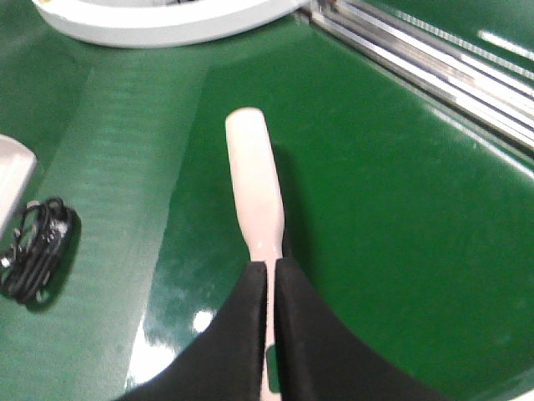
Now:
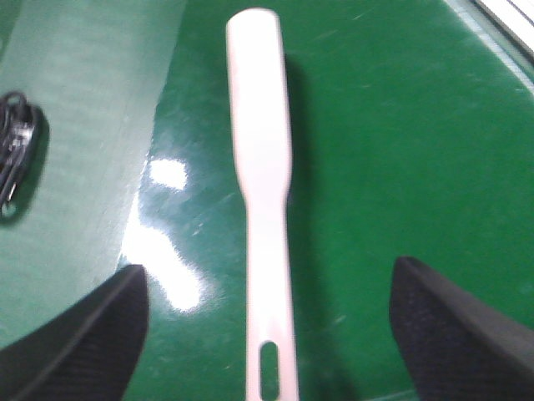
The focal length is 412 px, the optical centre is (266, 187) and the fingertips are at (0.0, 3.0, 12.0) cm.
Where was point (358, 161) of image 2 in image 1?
[346, 216]
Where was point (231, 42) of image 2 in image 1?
[228, 133]
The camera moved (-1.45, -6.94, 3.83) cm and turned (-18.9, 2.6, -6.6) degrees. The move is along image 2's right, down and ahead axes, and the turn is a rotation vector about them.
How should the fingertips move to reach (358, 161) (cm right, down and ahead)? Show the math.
Match in image 1: (346, 216)
Lens distortion: small
With the camera's turn undone = (346, 216) rotated by (18.9, -2.6, 6.6) degrees = (333, 86)
Parallax in y = 86 - 161 = -75 px
Pixels from centre = 86 - 187 = -101 px
Depth = (focal length * move down - pixels from centre * move ahead) / parallax = (412 * (-6.94) - (-101) * 3.83) / (-75) = (-2859.28 - (-386.83)) / (-75) = -2472.45 / (-75) = 33.0 cm
Right of the camera = (x - centre x) * depth / focal length = (358 - 266) * 33.0 / 412 = 7.4 cm
Down from the camera = (y - centre y) * depth / focal length = (161 - 187) * 33.0 / 412 = -2.1 cm
From the fingertips = (right, down, depth) - fingertips = (7.4, -2.1, 33.0) - (0.0, 3.0, 12.0) = (7.4, -5.1, 21.0) cm
Would closing now pinch that exact spot? no
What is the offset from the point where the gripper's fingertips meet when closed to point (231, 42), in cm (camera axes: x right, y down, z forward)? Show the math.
Match in image 1: (228, 133)
Lens distortion: small
With the camera's turn undone = (228, 133) rotated by (18.9, -2.6, 6.6) degrees = (219, -24)
Parallax in y = -24 - 42 = -66 px
Pixels from centre = -24 - 187 = -211 px
Depth = (focal length * move down - pixels from centre * move ahead) / parallax = (412 * (-6.94) - (-211) * 3.83) / (-66) = (-2859.28 - (-808.13)) / (-66) = -2051.15 / (-66) = 31.1 cm
Right of the camera = (x - centre x) * depth / focal length = (231 - 266) * 31.1 / 412 = -2.6 cm
Down from the camera = (y - centre y) * depth / focal length = (42 - 187) * 31.1 / 412 = -10.9 cm
From the fingertips = (right, down, depth) - fingertips = (-2.6, -10.9, 31.1) - (0.0, 3.0, 12.0) = (-2.6, -13.9, 19.1) cm
Would closing now pinch that exact spot? no
